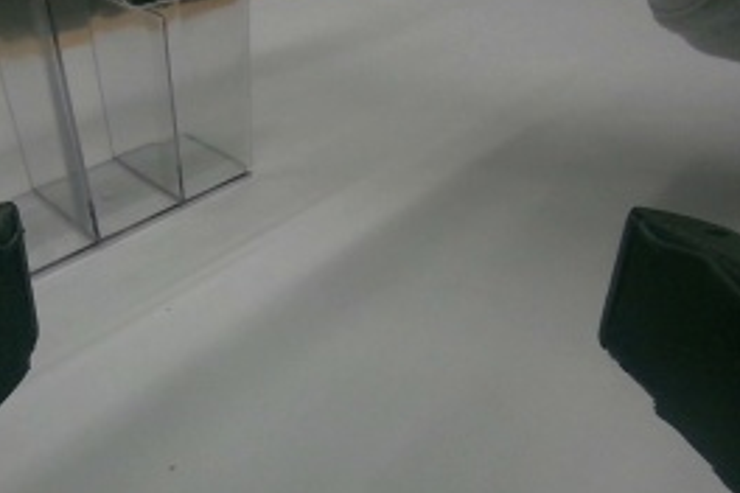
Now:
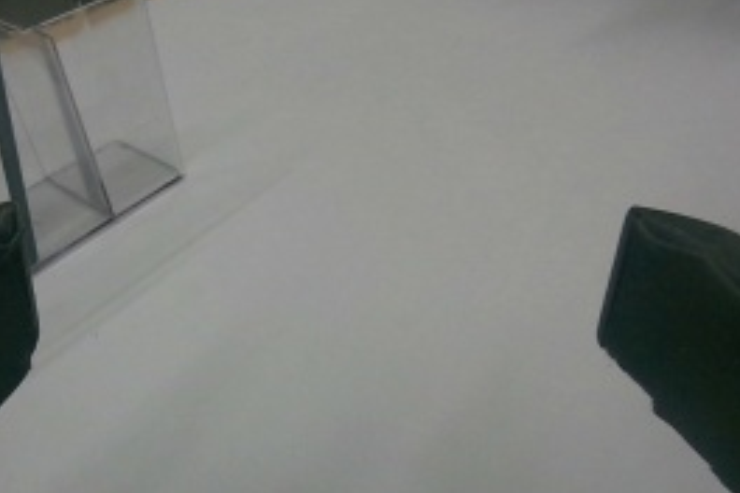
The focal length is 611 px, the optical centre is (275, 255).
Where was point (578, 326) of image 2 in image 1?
hidden
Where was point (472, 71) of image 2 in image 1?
[523, 112]
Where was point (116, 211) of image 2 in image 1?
[186, 196]
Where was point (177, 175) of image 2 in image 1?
[245, 170]
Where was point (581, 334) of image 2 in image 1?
hidden
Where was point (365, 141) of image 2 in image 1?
[424, 163]
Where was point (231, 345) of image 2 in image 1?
[303, 332]
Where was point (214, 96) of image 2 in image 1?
[273, 105]
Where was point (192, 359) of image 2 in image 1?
[265, 341]
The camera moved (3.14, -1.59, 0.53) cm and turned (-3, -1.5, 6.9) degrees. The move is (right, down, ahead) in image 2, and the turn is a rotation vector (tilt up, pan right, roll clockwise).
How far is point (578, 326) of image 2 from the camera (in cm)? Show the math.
Match in image 1: hidden, so can't triangulate
Depth ≈ 18.9 cm
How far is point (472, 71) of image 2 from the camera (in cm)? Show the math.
Match in image 1: (523, 112)
Lens distortion: small
Corrected for the turn = (523, 112) rotated by (3, 1.5, -6.9) degrees = (524, 45)
Disparity in x = 524 - 472 = 52 px
Pixels from centre = 524 - 275 = 249 px
Depth = (focal length · move right - pixels from centre · move ahead) / disparity = (611 · 3.14 - 249 · 0.53) / 52 = (1918.54 - 131.97) / 52 = 1786.57 / 52 = 34.4 cm
